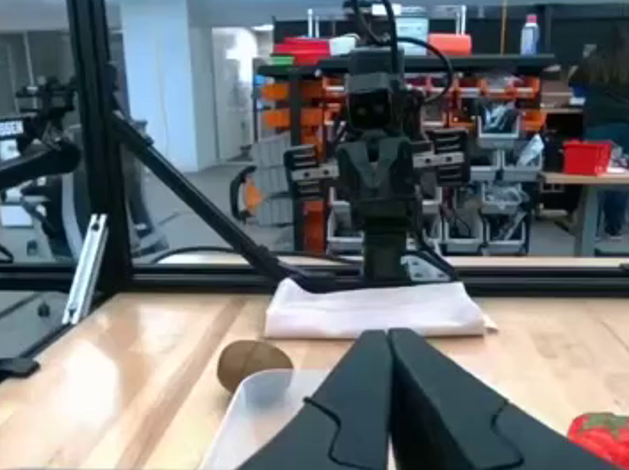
**Question:** From the camera's view, to catch the red tomato at [612, 438] before it topples sideways into the brown kiwi, put the support on its right or left side?
[1] right
[2] left
**Answer:** 2

**Question:** A robot computes the horizontal offset from the red tomato at [612, 438] to the brown kiwi in image pixels, with x increasing rightward. Is that offset negative or positive?
[1] negative
[2] positive
**Answer:** 1

